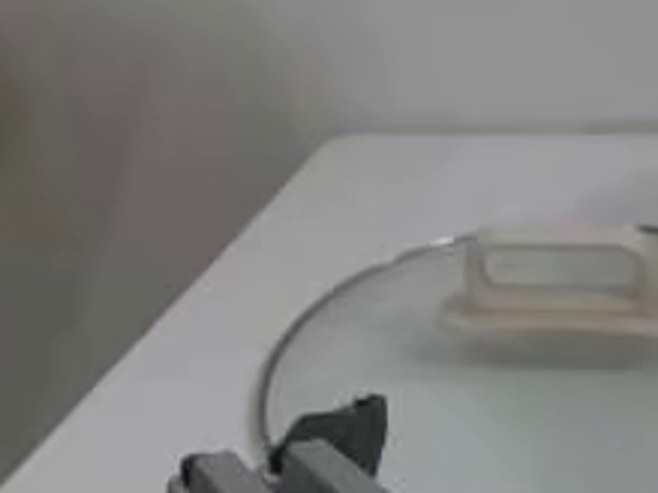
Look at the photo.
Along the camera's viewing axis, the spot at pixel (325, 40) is 0.79 m out.
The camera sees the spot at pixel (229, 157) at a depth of 0.87 m.
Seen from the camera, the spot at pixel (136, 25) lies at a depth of 0.84 m.
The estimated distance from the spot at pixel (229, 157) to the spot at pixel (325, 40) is 0.14 m.
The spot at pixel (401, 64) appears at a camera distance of 0.78 m.
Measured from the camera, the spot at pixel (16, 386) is 1.08 m away.
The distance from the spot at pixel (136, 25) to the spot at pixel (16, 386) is 0.42 m.
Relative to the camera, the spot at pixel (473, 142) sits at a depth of 0.75 m.
